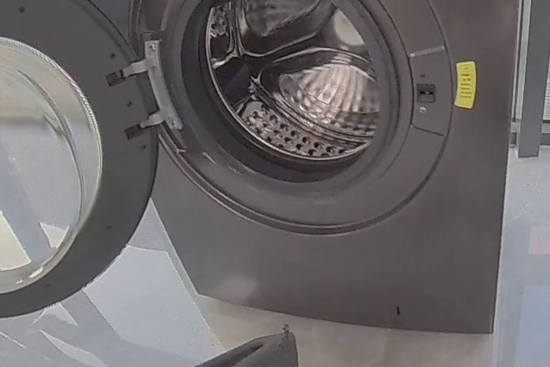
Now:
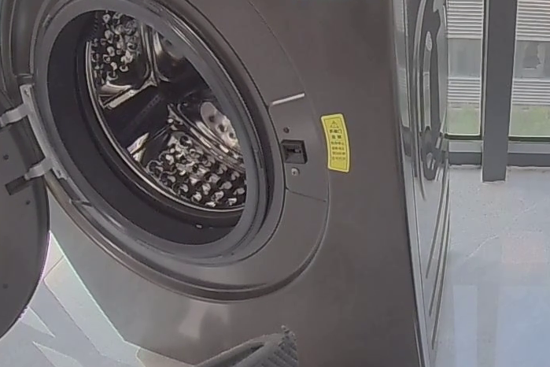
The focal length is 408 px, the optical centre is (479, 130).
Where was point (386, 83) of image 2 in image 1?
[510, 40]
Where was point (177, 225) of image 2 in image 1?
[285, 171]
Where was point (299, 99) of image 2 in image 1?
[438, 51]
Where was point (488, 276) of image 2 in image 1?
[531, 234]
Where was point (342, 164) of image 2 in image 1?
[468, 101]
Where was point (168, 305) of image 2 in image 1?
[263, 247]
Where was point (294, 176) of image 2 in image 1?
[422, 113]
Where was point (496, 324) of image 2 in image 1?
[542, 272]
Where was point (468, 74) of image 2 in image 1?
hidden
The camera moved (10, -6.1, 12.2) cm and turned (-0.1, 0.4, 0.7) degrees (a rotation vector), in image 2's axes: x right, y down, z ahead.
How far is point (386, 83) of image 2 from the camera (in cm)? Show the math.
Same point in image 1: (510, 40)
Lens distortion: small
With the camera's turn undone = (510, 40) rotated by (0.1, -0.4, -0.7) degrees = (506, 39)
Parallax in x = 506 − 386 = 120 px
Pixels from centre = 506 − 479 = 27 px
Depth = (focal length × move right − pixels from centre × move ahead) / parallax = (408 × 10 − 27 × 12.2) / 120 = (4080 − 329.4) / 120 = 3750.6 / 120 = 31.3 cm
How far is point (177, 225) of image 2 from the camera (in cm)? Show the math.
Same point in image 1: (285, 171)
Lens distortion: too large to triangulate
Depth by eye ≈ 45.1 cm
